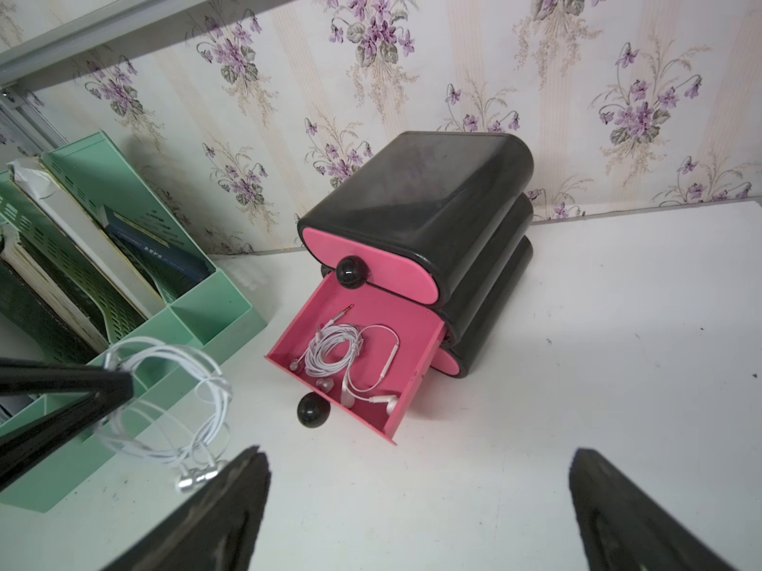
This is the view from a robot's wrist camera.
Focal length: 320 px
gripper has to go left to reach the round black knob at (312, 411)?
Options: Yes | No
Yes

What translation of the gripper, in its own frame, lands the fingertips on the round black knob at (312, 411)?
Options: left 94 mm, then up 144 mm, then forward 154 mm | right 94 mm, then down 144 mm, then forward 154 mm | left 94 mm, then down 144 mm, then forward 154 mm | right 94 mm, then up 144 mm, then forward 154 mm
left 94 mm, then down 144 mm, then forward 154 mm

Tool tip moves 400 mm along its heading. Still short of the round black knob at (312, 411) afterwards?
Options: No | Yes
No

